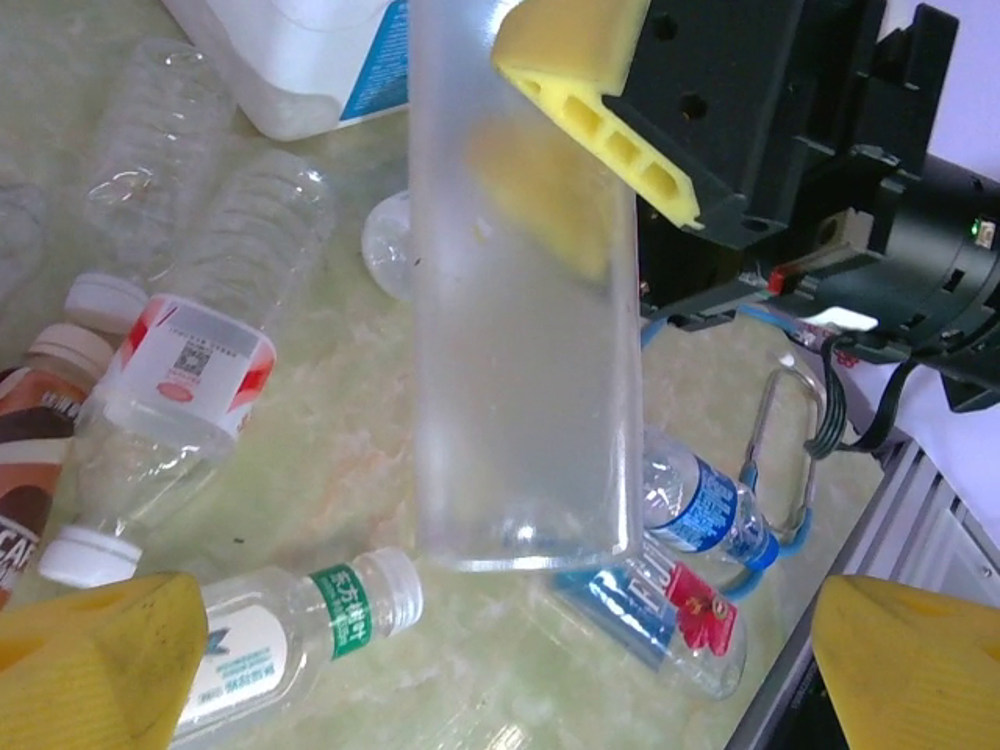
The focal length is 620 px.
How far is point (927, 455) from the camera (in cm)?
61.9
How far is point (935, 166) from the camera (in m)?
0.163
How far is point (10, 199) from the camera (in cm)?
26.5
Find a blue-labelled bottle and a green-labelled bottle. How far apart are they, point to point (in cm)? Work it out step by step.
Blue-labelled bottle: at (711, 508), depth: about 37.4 cm
Green-labelled bottle: at (297, 617), depth: about 25.4 cm
Offset in the image plane: about 21.4 cm
Depth offset = 37.4 - 25.4 = 12.0 cm
Distance = sqrt(offset in the image plane^2 + depth offset^2) = sqrt(21.4^2 + 12.0^2) = 24.5 cm
